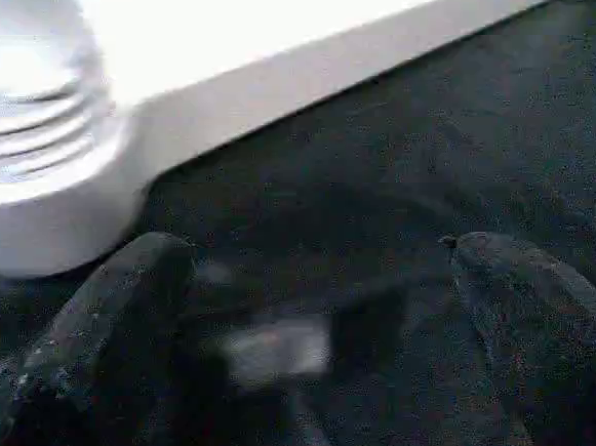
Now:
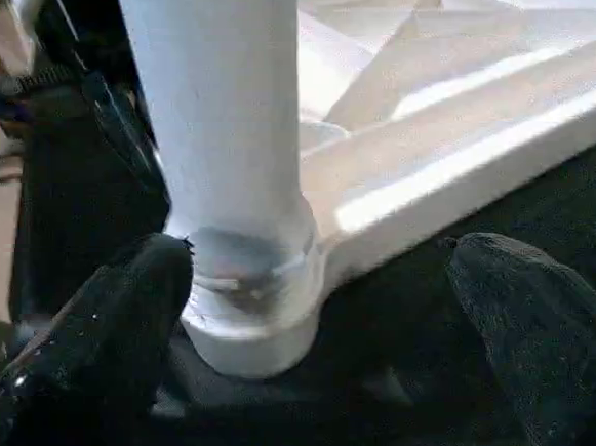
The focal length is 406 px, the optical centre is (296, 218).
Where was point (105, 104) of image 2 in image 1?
out of view
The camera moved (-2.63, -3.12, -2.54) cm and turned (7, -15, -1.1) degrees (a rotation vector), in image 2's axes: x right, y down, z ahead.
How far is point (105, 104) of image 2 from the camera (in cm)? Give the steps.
In image 1: out of view, so can't triangulate
Depth ≈ 20.9 cm
